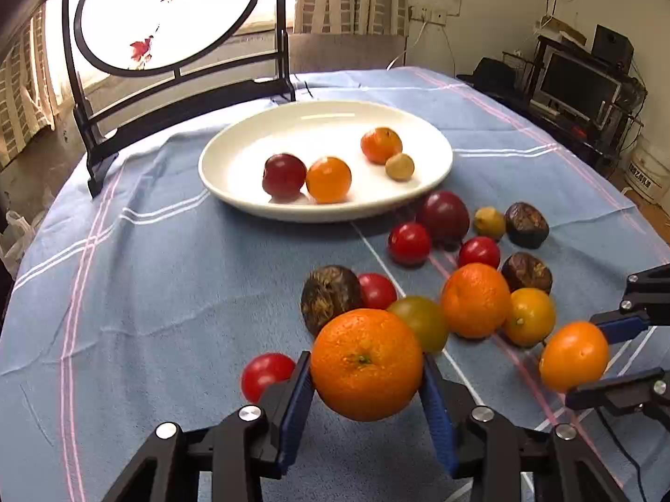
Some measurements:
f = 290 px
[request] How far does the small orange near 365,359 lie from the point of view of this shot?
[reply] It's about 9.8 cm away.
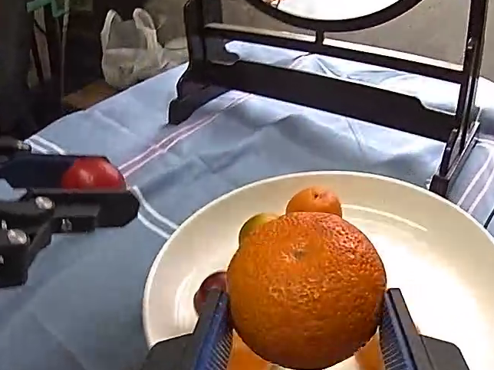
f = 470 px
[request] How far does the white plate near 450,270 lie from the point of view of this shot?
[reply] It's about 34.6 cm away.
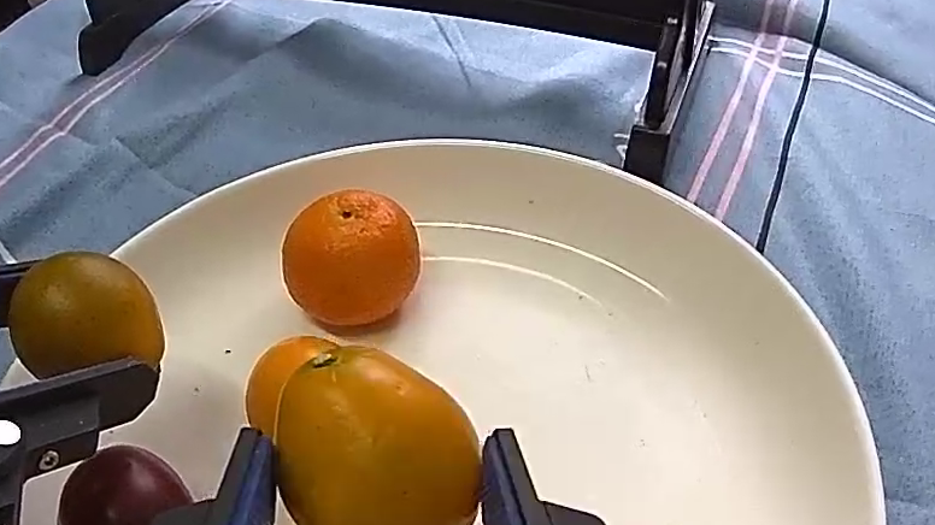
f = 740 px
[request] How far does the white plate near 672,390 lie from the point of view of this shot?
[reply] It's about 21.2 cm away.
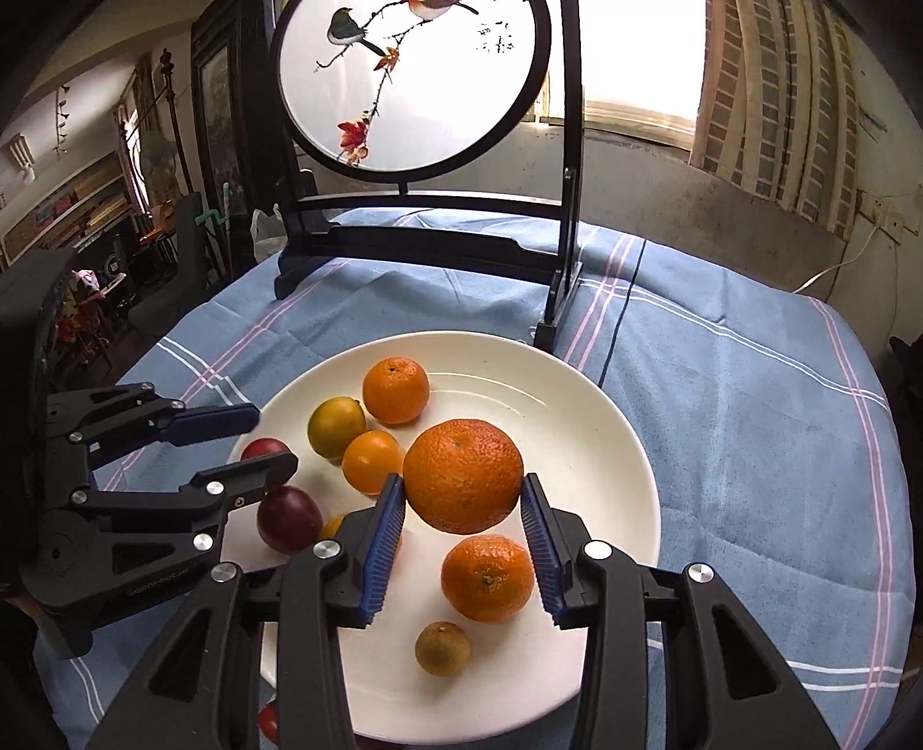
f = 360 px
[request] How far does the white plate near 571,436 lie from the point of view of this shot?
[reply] It's about 21.5 cm away.
